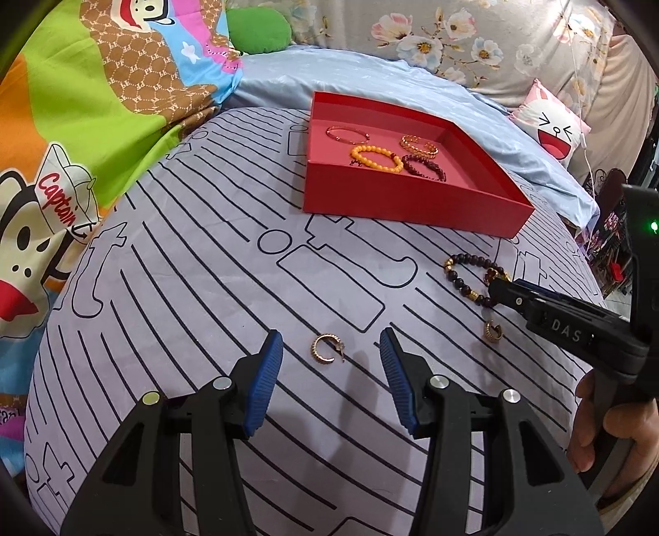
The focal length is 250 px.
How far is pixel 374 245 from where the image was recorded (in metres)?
0.20

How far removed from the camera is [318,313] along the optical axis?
0.507 ft

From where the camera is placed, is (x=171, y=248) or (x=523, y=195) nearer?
(x=171, y=248)

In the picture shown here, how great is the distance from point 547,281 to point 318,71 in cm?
64.4

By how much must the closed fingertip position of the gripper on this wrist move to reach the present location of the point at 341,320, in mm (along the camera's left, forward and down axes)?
(-7, 24, -2)

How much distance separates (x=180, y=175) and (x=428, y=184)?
9.45 inches

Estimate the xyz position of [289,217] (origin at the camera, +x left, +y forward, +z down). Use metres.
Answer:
(0.033, 0.204, -0.042)

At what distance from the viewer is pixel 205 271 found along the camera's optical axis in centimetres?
15.9

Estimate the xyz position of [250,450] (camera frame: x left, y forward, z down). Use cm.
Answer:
(4.0, 10.0, 9.3)

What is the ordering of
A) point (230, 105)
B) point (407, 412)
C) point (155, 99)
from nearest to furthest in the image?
1. point (407, 412)
2. point (155, 99)
3. point (230, 105)

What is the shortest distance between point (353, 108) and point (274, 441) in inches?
16.19

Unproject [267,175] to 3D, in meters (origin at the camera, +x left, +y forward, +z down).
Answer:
(0.062, 0.237, -0.092)

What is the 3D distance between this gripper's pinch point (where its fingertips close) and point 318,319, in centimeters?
2.3

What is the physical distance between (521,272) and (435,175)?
0.533ft

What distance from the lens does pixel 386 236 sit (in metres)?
0.20

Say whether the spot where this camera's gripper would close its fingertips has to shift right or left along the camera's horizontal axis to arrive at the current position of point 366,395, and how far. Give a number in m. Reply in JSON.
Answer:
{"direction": "right", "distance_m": 0.021}

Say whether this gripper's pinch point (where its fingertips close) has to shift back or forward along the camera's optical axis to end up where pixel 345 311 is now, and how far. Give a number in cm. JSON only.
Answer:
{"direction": "forward", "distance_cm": 2.8}

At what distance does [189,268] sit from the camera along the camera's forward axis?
0.519ft

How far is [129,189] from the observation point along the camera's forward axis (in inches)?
7.87

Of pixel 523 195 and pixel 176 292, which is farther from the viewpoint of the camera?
pixel 523 195

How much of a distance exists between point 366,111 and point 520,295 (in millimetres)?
339

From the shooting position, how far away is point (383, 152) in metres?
0.30

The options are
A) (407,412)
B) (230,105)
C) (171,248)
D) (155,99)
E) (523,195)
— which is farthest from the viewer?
(230,105)

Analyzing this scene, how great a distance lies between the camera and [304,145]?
0.946 ft

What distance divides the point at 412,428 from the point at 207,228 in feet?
0.62

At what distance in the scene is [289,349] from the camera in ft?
0.46
